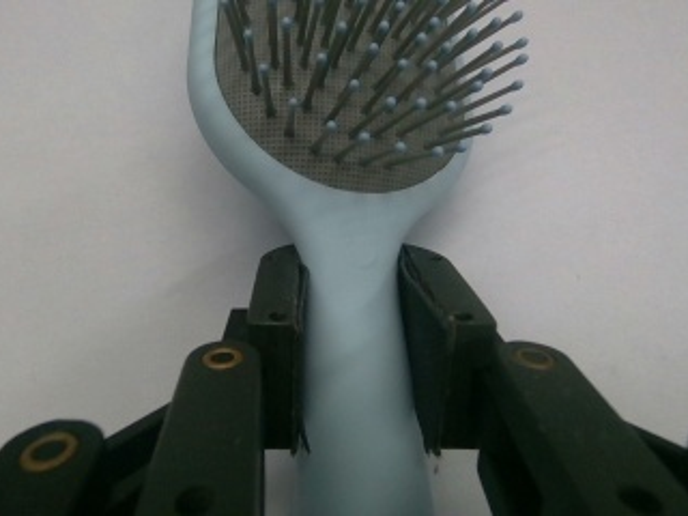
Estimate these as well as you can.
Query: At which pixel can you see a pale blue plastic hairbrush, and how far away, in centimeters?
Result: (353, 216), 9.3 cm
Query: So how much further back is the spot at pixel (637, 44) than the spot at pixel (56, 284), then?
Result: Around 3.4 cm, I think.
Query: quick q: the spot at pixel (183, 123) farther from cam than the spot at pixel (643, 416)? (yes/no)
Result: yes
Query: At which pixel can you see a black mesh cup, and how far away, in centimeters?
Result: I don't see the black mesh cup anywhere in the frame.
